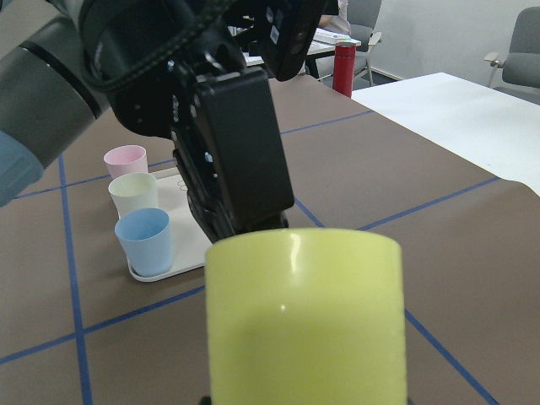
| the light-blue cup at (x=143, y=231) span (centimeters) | 10.4 |
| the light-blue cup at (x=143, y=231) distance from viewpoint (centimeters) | 60.1 |
